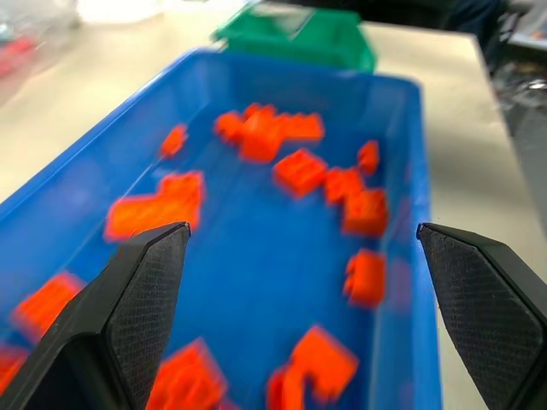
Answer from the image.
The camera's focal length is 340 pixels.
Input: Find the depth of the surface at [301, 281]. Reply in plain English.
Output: Along the camera's viewing axis, the surface at [301, 281] is 214 millimetres out.
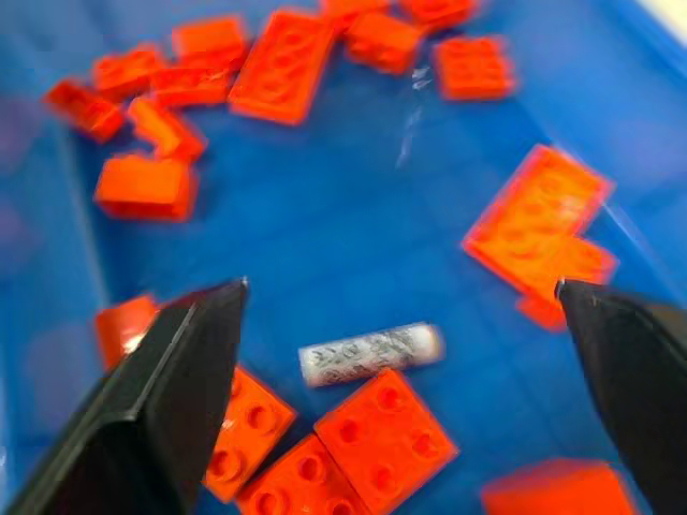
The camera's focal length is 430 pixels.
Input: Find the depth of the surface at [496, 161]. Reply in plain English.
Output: Along the camera's viewing axis, the surface at [496, 161] is 192 millimetres out.
